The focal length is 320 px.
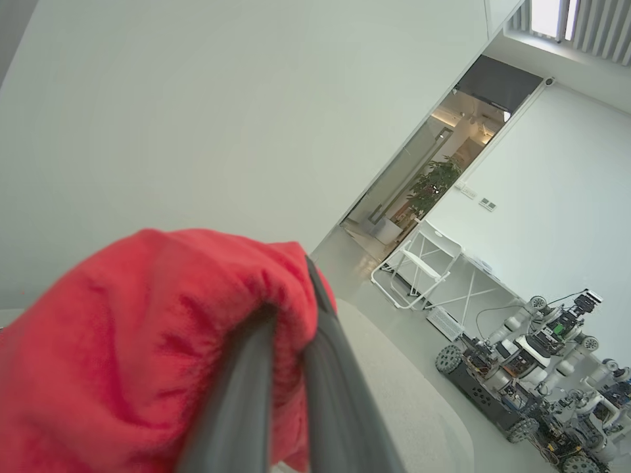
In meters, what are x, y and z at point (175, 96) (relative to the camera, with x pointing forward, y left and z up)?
(0.517, 0.225, 0.227)

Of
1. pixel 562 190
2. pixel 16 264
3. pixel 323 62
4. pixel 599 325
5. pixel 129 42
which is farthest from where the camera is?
pixel 562 190

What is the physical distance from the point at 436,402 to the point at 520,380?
4.603 ft

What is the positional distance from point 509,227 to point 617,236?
74.2cm

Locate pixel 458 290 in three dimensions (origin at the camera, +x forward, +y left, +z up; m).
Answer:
(3.147, -1.321, -0.506)

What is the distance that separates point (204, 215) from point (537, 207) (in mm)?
3232

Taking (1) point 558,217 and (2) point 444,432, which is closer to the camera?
(2) point 444,432

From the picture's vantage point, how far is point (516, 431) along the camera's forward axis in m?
1.741

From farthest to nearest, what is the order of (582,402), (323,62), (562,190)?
(562,190), (582,402), (323,62)

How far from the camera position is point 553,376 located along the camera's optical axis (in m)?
1.771

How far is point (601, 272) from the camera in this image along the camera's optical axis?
2705mm

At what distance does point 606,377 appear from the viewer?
2.015 meters

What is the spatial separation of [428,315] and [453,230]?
89.9cm

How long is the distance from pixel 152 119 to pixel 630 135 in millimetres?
3736

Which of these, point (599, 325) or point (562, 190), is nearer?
point (599, 325)

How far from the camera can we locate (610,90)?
112.38 inches

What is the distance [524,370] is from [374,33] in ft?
6.238

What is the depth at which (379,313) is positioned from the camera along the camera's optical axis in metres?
2.513

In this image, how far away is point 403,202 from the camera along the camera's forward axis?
4411 millimetres

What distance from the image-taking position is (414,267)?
327.0cm

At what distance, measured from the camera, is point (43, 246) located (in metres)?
0.516

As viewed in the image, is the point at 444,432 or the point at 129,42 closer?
the point at 129,42

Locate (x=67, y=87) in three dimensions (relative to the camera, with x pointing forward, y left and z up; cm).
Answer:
(41.4, 33.6, 20.6)
